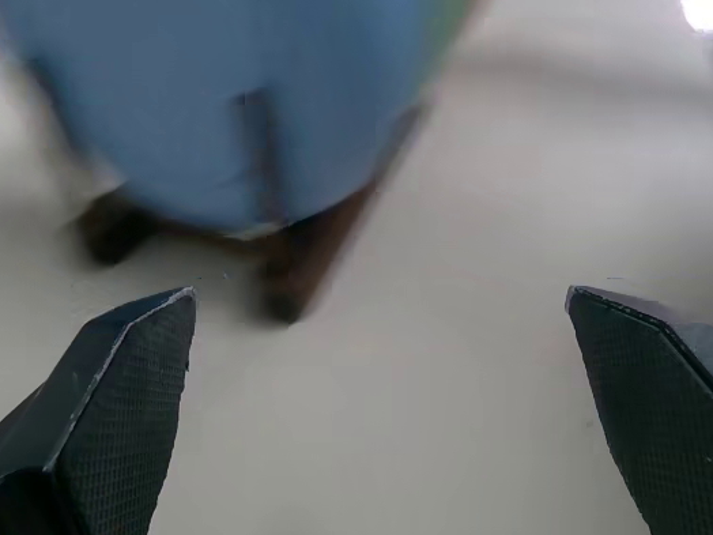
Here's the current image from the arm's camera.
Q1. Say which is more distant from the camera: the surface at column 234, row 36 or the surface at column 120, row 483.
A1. The surface at column 234, row 36

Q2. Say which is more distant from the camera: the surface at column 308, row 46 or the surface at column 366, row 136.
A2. The surface at column 366, row 136

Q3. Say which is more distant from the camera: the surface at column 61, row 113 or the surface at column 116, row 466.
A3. The surface at column 61, row 113

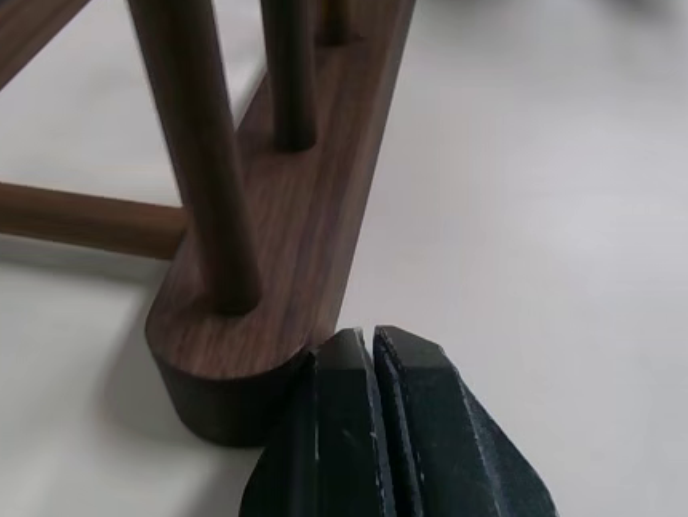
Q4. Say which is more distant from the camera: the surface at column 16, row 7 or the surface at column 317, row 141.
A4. The surface at column 16, row 7

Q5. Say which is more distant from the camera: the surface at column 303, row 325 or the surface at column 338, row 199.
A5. The surface at column 338, row 199

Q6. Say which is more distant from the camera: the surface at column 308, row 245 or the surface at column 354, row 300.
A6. The surface at column 354, row 300

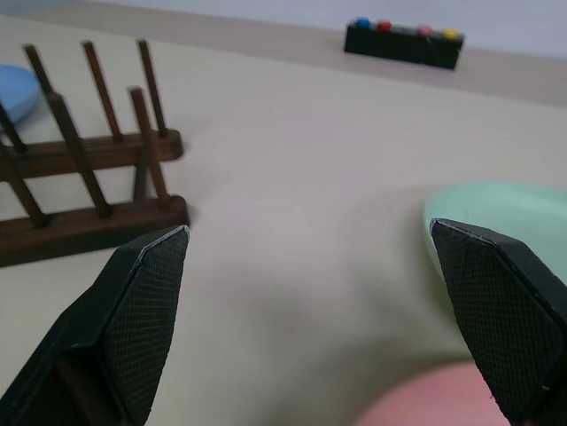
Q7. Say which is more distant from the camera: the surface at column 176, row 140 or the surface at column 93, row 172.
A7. The surface at column 176, row 140

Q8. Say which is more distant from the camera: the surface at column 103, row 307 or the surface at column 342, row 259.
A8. The surface at column 342, row 259

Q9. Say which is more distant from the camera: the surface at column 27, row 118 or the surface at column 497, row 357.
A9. The surface at column 27, row 118

